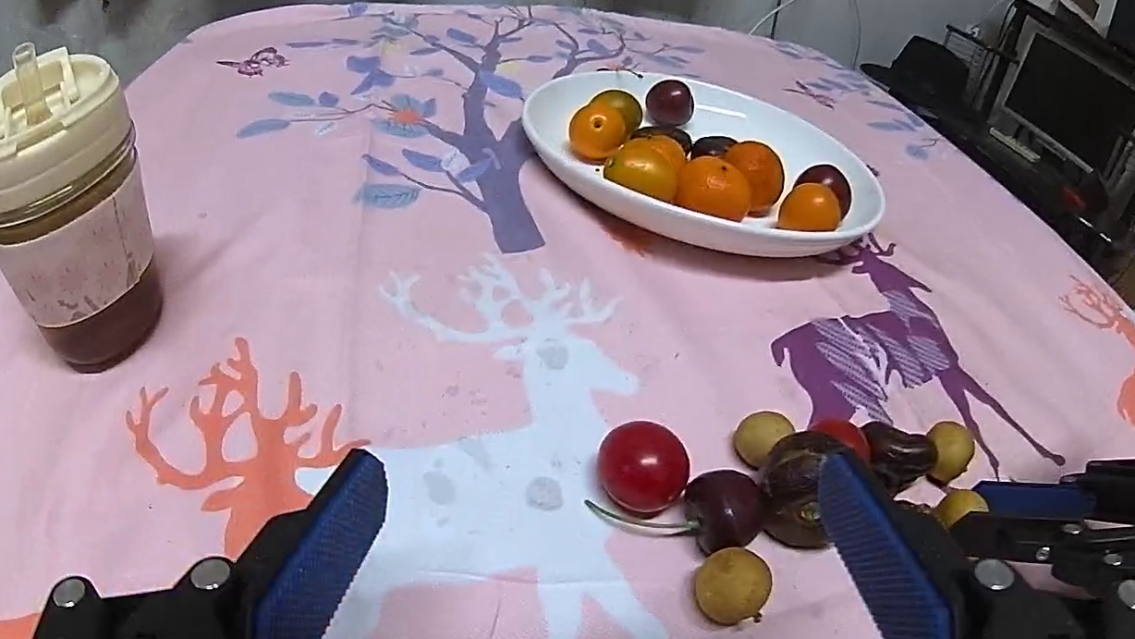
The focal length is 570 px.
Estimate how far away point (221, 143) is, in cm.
30.9
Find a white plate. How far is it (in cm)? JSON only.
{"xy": [725, 113], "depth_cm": 46.3}
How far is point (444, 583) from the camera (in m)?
0.153
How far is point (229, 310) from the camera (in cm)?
21.3
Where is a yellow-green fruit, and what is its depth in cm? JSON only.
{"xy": [735, 581], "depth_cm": 15.0}
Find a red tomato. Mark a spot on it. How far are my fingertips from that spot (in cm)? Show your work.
Where the fingertips would meet: pixel (600, 450), depth: about 13.1 cm
Red tomato: pixel (642, 460), depth: about 17.7 cm
Ahead = object depth - fingertip depth = 17.7 - 13.1 = 4.6 cm
Right of the fingertips: about 1.4 cm
Down from the fingertips: about 1.6 cm
Straight-line distance = sqrt(ahead^2 + right^2 + down^2) = sqrt(4.6^2 + 1.4^2 + 1.6^2) = 5.1 cm
